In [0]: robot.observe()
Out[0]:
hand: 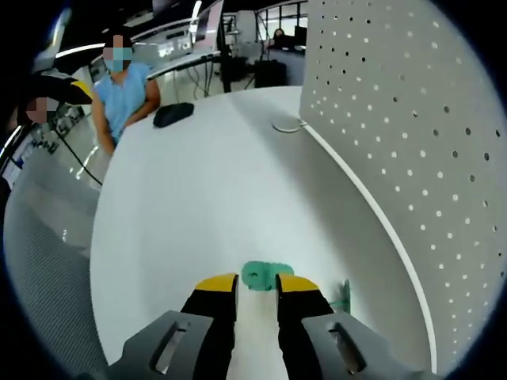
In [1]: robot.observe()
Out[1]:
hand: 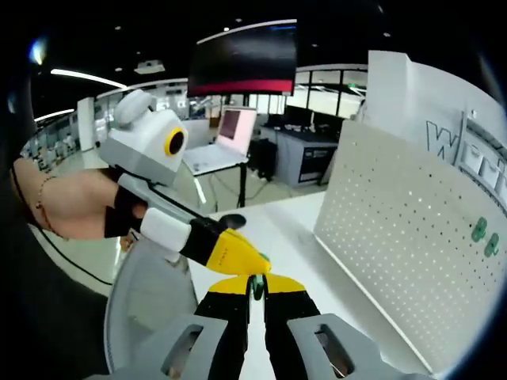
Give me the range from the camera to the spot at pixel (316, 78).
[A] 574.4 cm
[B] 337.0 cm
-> B
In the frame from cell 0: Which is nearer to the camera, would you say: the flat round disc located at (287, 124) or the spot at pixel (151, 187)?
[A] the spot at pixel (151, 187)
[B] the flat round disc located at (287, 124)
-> A
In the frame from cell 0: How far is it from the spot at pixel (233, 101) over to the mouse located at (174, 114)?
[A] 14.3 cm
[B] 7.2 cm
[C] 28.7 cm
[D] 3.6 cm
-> A
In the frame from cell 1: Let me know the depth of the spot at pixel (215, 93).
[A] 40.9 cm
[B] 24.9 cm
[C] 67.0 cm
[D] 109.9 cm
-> C
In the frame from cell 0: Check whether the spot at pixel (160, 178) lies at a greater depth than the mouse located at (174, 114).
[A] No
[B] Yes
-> A
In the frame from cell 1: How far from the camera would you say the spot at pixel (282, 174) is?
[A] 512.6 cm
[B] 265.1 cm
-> B
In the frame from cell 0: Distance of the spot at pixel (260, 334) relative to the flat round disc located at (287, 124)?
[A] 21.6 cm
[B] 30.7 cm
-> B
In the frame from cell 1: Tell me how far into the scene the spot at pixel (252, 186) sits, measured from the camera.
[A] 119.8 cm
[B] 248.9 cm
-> B
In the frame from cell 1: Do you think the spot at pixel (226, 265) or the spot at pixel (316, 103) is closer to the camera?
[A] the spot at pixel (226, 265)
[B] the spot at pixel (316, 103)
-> A
